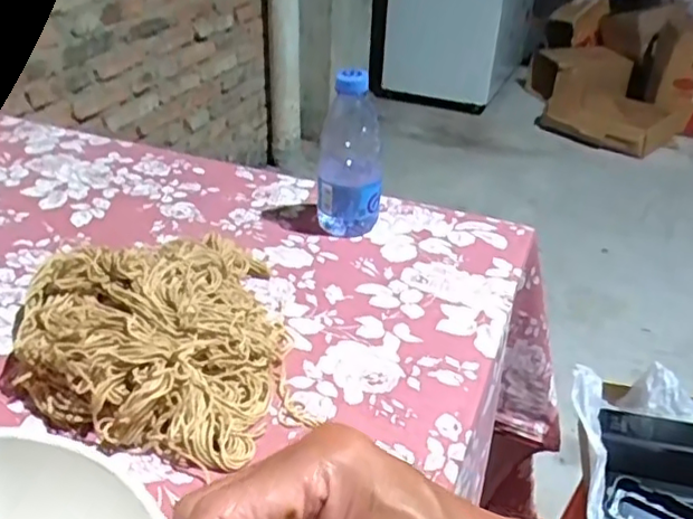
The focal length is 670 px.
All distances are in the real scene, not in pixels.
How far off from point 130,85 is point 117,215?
1321 millimetres

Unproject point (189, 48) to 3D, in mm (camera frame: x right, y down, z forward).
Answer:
(-521, -699, 2218)

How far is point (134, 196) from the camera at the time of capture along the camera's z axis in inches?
29.67

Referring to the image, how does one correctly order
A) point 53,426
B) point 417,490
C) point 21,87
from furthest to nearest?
point 21,87, point 53,426, point 417,490

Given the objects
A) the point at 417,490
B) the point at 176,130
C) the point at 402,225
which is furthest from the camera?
the point at 176,130

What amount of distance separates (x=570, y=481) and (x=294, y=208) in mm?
1001

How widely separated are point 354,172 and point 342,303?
0.160m

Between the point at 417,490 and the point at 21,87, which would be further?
the point at 21,87

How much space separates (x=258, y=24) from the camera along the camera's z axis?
2707 millimetres

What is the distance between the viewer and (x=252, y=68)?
2.685 meters

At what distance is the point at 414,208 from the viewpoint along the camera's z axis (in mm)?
738

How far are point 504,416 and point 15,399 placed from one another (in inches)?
21.53

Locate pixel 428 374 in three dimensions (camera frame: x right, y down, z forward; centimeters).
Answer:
(6.4, 8.9, 51.8)

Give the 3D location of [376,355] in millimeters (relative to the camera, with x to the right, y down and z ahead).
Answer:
(24, 77, 535)

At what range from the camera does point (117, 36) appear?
188.5 cm

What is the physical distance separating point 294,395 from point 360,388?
50mm

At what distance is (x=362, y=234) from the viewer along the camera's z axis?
2.300ft

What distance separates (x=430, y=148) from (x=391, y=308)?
7.687 ft

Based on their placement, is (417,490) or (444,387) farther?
(444,387)

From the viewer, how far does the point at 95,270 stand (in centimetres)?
51.2

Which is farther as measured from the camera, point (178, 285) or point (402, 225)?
point (402, 225)

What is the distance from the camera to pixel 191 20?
2.208 meters

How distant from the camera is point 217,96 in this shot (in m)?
2.352
